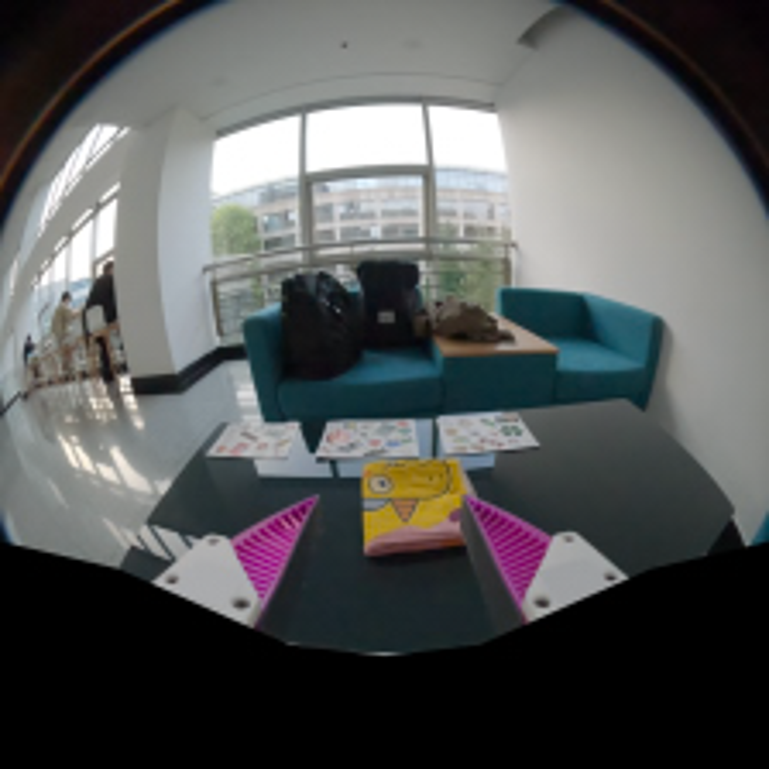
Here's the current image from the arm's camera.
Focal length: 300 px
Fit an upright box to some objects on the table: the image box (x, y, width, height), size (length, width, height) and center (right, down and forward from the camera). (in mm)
yellow folded cloth: [360, 460, 114, 96], [178, 167, 34], [54, 187, 440] mm

